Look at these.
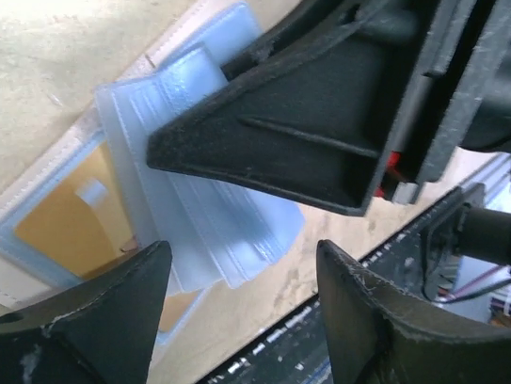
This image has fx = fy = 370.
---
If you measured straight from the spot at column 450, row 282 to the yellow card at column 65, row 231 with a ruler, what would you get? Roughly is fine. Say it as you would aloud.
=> nineteen inches
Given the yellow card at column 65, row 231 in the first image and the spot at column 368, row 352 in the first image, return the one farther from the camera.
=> the yellow card at column 65, row 231 in the first image
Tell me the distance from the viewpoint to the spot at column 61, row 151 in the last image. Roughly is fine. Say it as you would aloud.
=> five inches
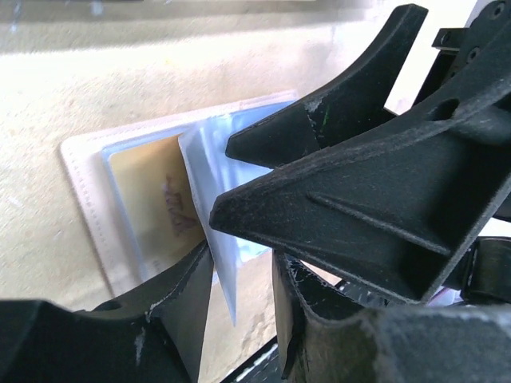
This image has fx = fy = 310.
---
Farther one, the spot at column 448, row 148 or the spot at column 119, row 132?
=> the spot at column 119, row 132
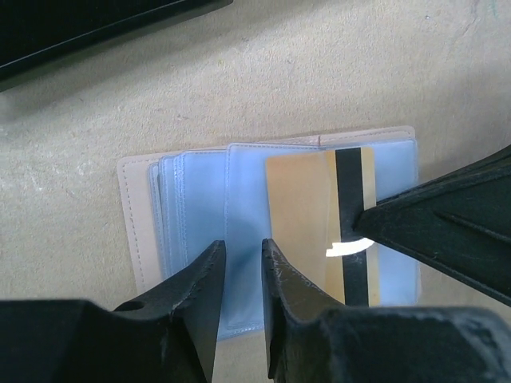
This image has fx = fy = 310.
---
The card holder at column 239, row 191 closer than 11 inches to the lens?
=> yep
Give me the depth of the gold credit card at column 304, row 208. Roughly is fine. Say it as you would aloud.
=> six inches
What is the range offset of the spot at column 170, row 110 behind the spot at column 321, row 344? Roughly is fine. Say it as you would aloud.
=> four inches
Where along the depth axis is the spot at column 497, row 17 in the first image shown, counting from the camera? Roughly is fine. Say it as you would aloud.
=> four inches
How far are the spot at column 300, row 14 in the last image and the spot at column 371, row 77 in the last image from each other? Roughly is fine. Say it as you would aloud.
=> two inches
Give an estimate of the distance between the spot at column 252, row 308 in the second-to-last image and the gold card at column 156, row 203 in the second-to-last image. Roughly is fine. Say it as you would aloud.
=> five inches
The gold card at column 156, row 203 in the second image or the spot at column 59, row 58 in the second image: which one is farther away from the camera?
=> the gold card at column 156, row 203 in the second image
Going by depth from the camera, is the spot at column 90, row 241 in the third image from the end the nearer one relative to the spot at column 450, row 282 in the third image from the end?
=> yep
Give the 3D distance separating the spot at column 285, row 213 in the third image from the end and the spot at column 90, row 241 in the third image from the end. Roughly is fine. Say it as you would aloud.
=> three inches
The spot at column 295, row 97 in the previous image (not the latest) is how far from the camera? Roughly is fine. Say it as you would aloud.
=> nine inches
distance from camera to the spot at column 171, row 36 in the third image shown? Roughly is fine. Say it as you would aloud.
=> six inches
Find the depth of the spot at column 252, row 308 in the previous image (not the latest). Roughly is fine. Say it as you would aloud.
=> nine inches
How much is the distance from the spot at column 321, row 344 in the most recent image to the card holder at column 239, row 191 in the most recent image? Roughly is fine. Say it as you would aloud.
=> five inches
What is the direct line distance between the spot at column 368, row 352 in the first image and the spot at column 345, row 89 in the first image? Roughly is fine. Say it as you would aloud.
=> three inches
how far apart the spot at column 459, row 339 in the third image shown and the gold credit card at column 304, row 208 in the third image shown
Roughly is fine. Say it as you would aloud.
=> five inches
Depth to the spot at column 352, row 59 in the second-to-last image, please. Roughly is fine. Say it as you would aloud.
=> eleven inches
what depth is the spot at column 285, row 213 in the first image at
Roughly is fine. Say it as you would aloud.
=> six inches
